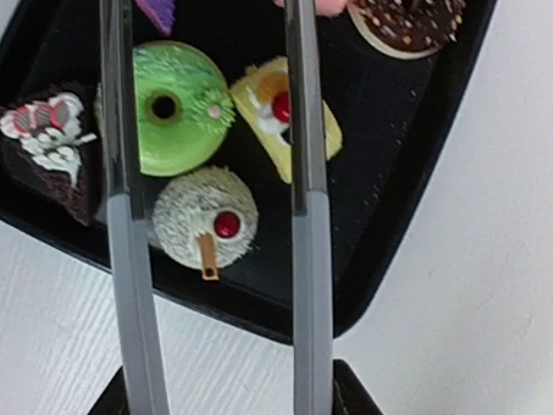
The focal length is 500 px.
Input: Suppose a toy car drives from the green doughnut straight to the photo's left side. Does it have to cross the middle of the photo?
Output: no
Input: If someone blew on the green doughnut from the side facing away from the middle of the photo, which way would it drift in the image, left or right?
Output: right
